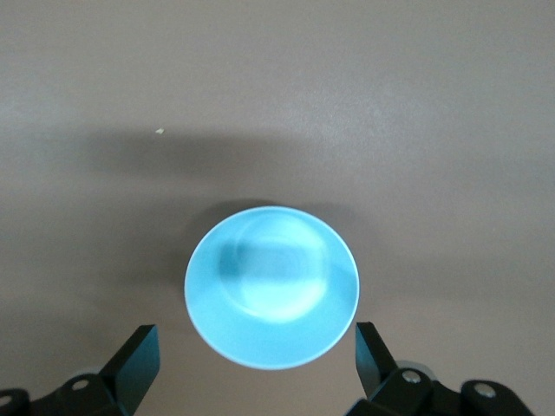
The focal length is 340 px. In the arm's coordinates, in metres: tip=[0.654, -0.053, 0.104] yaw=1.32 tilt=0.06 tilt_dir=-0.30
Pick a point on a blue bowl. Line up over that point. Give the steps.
Blue bowl: at (272, 275)
Where the gripper would land: (265, 258)
Gap right in the picture ~ 0.006 m
Gap up in the picture ~ -0.014 m
Picture right, in the arm's axes = (cos(yaw), sin(yaw)) = (cos(1.32), sin(1.32)) = (0.248, 0.969)
Picture up, in the arm's axes = (-sin(yaw), cos(yaw)) = (-0.969, 0.248)
Move = gap right * picture right + gap up * picture up = 0.006 * (0.248, 0.969) + (-0.014) * (-0.969, 0.248) = (0.015, 0.002) m
Target = tip + move = (0.654, -0.053) + (0.015, 0.002) = (0.669, -0.051) m
Distance to move = sqrt(0.015**2 + 0.002**2) = 0.015 m
Lined up before moving (within 0.02 m)? 0.015 < 0.02, so yes
